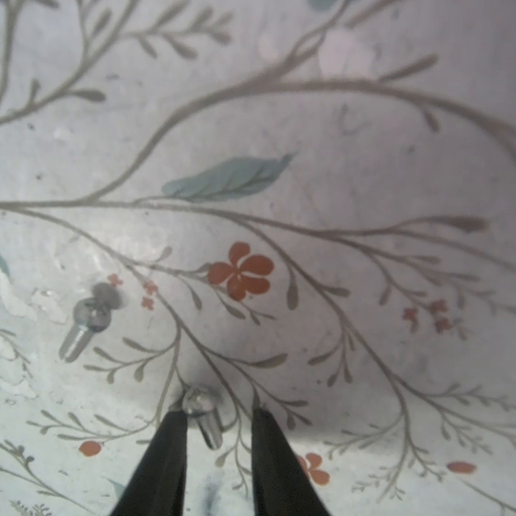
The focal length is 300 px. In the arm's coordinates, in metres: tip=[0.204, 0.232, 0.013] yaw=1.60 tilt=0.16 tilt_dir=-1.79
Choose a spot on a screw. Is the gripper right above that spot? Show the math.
Screw: at (92, 316)
Spot straight below the gripper: (220, 420)
Offset right in the picture ≈ -0.034 m
Offset up in the picture ≈ 0.038 m
Picture right, in the arm's axes = (cos(yaw), sin(yaw)) = (cos(1.60), sin(1.60)) = (-0.029, 1.000)
Picture up, in the arm's axes = (-sin(yaw), cos(yaw)) = (-1.000, -0.029)
Move = offset right × picture right + offset up × picture up = -0.034 × (-0.029, 1.000) + 0.038 × (-1.000, -0.029) = (-0.037, -0.035) m
Goal = tip + move = (0.204, 0.232) + (-0.037, -0.035) = (0.167, 0.197) m
Length of the move = √((-0.037)² + (-0.035)²) = 0.051 m
Lined up (within 0.02 m)? 0.051 ≥ 0.02, so no
